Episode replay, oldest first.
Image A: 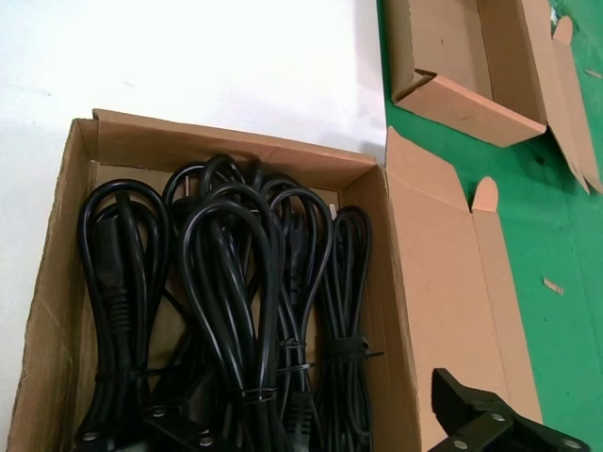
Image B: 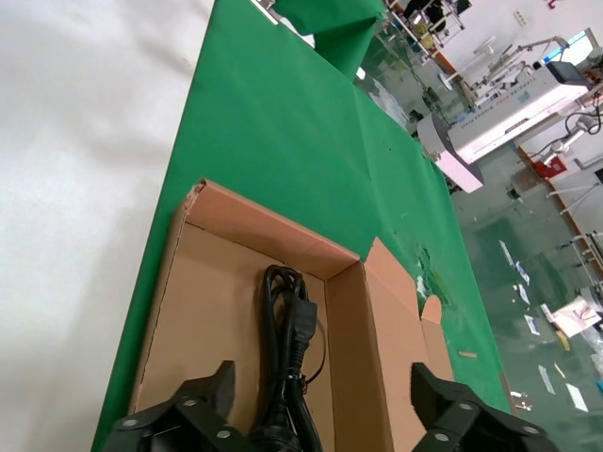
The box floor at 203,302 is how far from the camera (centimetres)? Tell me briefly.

The box floor at 203,302 is at a depth of 28.1 cm.

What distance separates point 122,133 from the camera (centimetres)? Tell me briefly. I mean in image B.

The camera sees point 122,133 at a depth of 30.0 cm.

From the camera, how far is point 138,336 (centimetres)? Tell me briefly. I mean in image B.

Along the camera's viewing axis, point 138,336 is 23.5 cm out.

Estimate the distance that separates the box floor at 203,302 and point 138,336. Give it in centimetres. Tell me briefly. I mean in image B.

The Euclidean distance from the box floor at 203,302 to point 138,336 measures 5.6 cm.

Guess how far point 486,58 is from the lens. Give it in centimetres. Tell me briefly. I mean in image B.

Relative to the camera, point 486,58 sits at a depth of 503.0 cm.

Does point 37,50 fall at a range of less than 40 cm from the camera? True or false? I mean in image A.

True.

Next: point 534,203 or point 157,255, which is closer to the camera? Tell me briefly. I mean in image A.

Comparing point 534,203 with point 157,255, the nearer to the camera is point 157,255.

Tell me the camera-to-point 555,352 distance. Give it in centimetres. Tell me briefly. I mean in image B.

Relative to the camera, point 555,352 sits at a depth of 309.4 cm.

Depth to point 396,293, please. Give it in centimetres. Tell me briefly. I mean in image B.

The distance between the lens and point 396,293 is 41.9 cm.

